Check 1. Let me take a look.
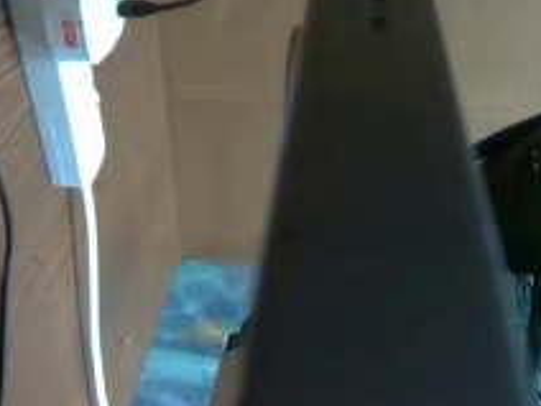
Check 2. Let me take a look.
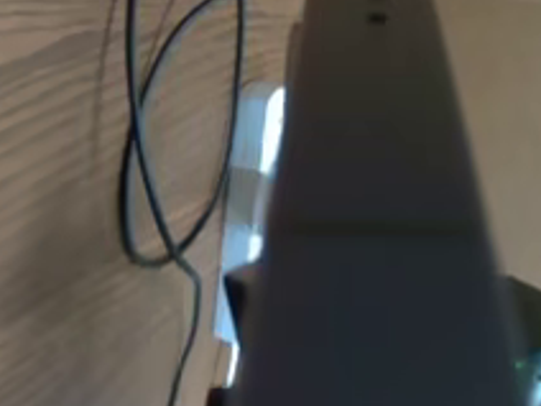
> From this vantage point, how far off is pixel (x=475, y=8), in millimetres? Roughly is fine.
approx. 885 mm
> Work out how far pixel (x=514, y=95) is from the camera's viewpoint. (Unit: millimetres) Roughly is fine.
approx. 895 mm
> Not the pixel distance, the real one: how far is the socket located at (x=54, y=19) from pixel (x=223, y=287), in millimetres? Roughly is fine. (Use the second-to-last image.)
approx. 617 mm
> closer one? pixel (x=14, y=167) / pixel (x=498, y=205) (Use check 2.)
pixel (x=14, y=167)
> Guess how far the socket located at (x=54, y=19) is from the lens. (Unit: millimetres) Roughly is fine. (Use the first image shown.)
approx. 496 mm
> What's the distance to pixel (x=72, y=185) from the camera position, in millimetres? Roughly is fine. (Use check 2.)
approx. 380 mm
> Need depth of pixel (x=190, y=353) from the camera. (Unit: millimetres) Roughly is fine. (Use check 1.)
approx. 1127 mm
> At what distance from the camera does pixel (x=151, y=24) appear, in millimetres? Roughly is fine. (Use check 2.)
approx. 424 mm
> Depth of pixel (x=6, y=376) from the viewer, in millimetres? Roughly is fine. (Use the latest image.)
approx. 358 mm
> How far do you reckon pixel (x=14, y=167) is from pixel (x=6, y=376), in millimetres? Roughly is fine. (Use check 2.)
approx. 93 mm
